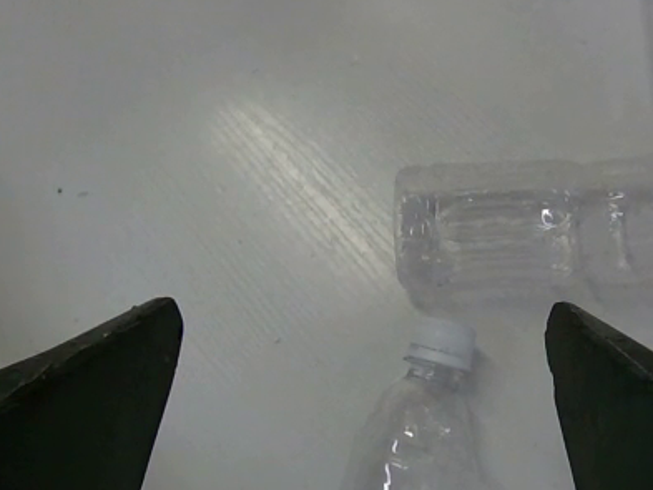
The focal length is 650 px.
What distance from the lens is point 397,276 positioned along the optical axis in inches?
13.91

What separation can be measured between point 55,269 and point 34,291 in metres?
0.017

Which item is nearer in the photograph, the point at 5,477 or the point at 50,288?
the point at 5,477

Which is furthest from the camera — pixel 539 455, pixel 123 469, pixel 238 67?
pixel 238 67

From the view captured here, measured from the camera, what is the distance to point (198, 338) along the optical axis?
0.365 meters

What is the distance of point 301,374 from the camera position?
1.155 feet

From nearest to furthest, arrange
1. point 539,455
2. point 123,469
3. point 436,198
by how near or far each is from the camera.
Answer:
point 123,469, point 539,455, point 436,198

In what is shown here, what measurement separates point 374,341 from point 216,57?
0.194 meters

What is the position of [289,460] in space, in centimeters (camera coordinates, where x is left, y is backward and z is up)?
(1.9, -34.4, -11.2)

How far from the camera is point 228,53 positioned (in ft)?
1.297

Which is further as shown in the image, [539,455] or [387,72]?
[387,72]

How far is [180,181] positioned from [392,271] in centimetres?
13.4

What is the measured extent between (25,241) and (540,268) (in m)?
0.294

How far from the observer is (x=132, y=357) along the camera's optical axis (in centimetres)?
12.9

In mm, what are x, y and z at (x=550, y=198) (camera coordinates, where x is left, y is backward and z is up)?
(-123, -347, 25)

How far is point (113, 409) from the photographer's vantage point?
0.120m

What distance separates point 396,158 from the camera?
14.41 inches

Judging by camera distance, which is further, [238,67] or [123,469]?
[238,67]

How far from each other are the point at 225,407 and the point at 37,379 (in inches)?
10.40

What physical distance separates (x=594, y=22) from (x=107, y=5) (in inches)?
11.68

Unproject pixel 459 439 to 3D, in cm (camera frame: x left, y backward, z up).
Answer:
(-6.8, -33.0, -9.9)

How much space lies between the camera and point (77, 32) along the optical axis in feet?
1.362

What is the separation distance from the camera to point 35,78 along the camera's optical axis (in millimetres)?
413
